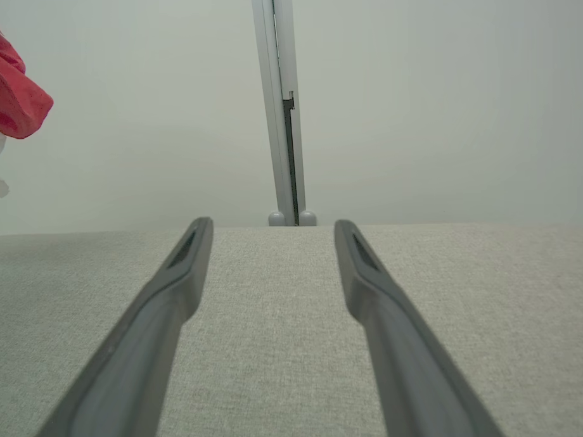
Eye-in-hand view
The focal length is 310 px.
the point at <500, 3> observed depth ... 18.6 inches
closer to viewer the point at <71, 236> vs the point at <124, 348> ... The point at <124, 348>
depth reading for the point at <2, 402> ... 8.0 inches
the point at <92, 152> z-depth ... 27.1 inches
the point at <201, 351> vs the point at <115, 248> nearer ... The point at <201, 351>
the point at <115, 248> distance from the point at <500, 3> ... 26.7 inches
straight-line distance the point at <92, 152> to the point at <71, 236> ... 12.6 inches
